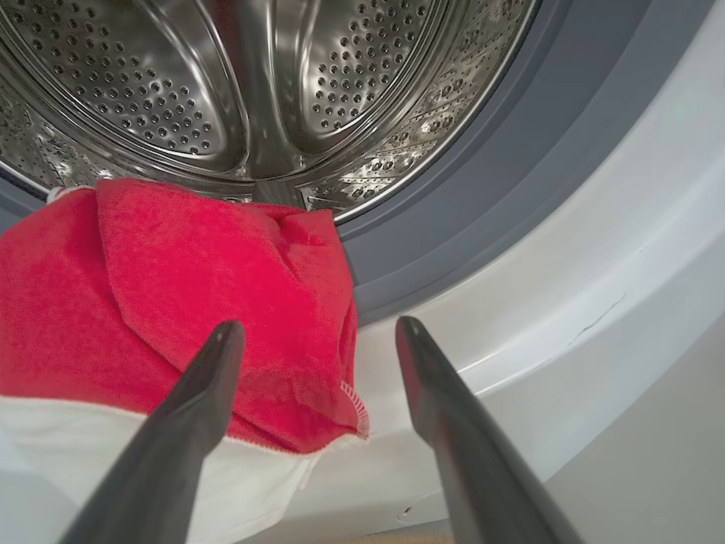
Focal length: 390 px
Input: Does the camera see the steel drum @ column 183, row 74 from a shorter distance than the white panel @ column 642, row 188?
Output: no
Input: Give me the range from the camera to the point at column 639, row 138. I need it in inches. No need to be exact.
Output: I'd say 6 in.
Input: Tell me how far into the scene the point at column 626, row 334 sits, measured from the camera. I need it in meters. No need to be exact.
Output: Approximately 0.21 m.
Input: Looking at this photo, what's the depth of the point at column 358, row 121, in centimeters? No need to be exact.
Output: Depth: 49 cm.
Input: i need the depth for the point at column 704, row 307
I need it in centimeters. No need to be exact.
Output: 20 cm.
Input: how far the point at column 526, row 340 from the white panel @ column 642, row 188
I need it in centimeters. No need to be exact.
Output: Looks like 9 cm.
